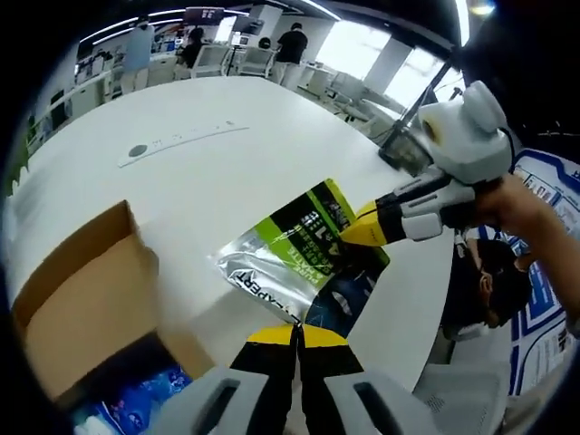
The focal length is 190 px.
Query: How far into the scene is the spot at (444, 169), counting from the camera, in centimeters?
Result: 13.3 cm
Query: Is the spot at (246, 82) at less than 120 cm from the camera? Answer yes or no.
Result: Yes
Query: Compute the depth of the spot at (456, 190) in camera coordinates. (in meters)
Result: 0.109 m
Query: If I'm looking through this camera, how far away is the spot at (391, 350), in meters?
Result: 0.203 m
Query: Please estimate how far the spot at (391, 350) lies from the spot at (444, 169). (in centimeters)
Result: 22.7 cm
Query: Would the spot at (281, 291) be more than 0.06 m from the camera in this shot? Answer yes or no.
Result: Yes
